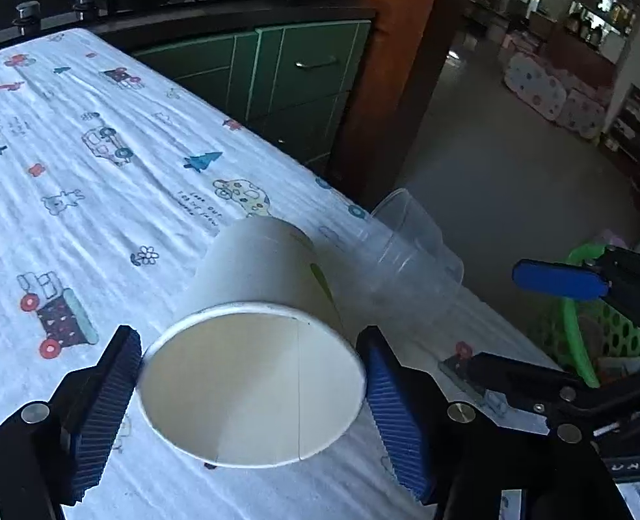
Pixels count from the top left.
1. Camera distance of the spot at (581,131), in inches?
125.8 inches.
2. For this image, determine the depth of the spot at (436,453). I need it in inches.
2.8 inches.
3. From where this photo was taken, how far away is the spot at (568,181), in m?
2.411 meters.
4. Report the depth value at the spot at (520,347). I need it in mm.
229 millimeters.
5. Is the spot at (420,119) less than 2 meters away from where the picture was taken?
Yes.
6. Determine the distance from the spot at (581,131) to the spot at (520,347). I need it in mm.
4072 millimeters.
